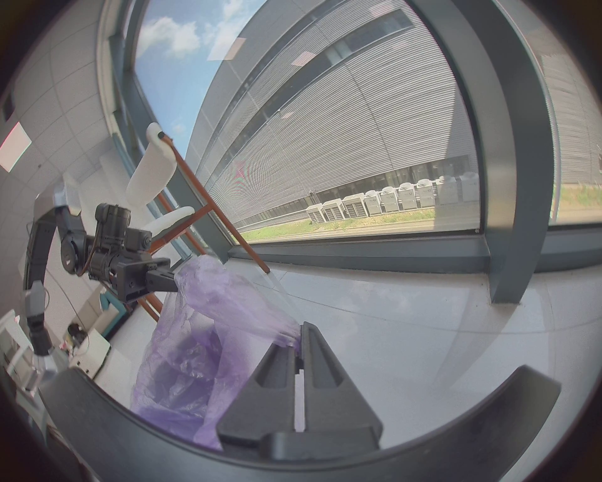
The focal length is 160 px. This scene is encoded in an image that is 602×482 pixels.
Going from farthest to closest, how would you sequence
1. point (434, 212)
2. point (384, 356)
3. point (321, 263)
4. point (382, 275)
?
point (321, 263) → point (382, 275) → point (434, 212) → point (384, 356)

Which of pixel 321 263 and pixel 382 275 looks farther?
pixel 321 263

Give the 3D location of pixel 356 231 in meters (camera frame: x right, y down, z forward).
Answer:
(0.182, -0.032, 0.501)

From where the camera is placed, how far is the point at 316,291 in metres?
0.476

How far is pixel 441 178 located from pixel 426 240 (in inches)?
6.08

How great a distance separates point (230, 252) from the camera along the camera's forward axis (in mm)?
1145

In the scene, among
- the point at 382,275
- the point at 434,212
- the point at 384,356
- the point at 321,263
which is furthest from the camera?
the point at 321,263

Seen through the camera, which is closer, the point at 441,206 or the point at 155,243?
the point at 441,206

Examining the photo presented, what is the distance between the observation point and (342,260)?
1.570ft

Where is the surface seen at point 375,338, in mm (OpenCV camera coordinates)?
(153, 194, 277)

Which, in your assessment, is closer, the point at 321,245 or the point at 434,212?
the point at 434,212

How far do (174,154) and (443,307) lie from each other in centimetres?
89.0

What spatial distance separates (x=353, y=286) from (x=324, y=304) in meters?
0.093

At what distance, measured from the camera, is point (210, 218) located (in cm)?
111.5

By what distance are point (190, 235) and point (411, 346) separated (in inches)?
38.10

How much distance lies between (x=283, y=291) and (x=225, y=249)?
2.678 ft

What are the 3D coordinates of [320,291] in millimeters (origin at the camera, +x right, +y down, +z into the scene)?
(64, 149, 466)

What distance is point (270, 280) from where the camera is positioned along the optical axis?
66.5 cm

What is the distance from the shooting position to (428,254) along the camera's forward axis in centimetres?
30.8

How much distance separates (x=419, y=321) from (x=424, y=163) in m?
0.325

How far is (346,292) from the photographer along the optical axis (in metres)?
0.418

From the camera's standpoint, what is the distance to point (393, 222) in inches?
15.82

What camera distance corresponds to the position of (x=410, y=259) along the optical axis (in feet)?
1.093
